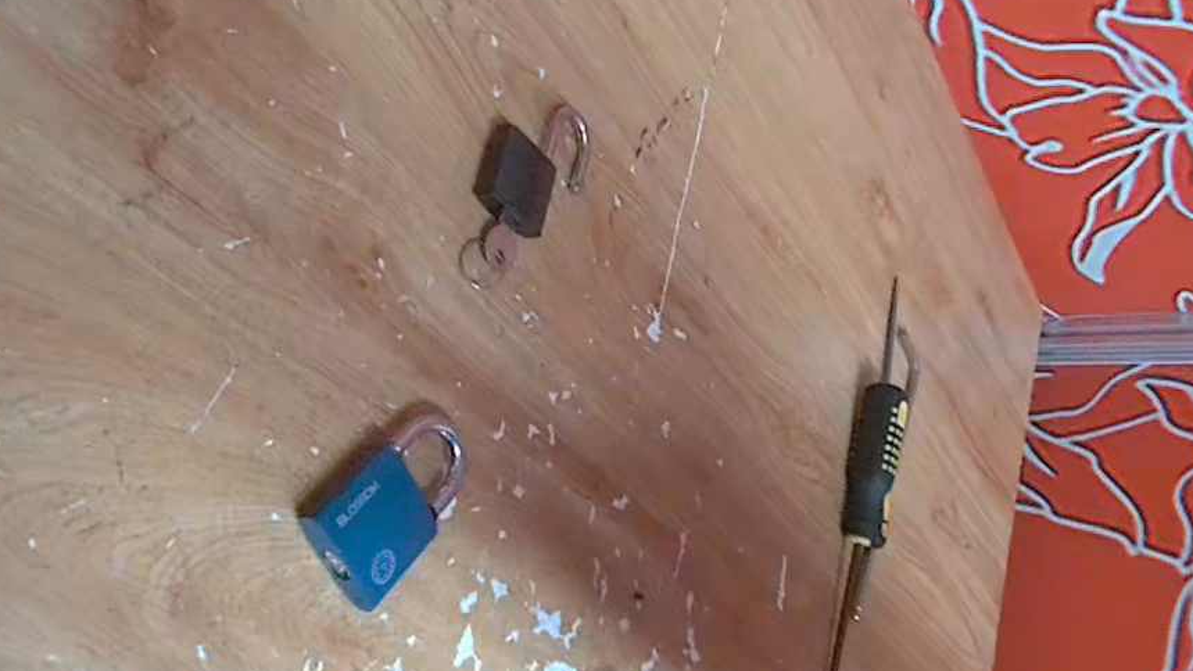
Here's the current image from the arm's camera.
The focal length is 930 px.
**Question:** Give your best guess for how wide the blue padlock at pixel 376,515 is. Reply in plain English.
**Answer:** Approximately 1.4 inches.

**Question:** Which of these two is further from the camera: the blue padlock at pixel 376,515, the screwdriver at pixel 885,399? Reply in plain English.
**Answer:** The screwdriver, it's more distant.

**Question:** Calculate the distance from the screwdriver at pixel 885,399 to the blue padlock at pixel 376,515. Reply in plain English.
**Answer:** About 15.2 inches.

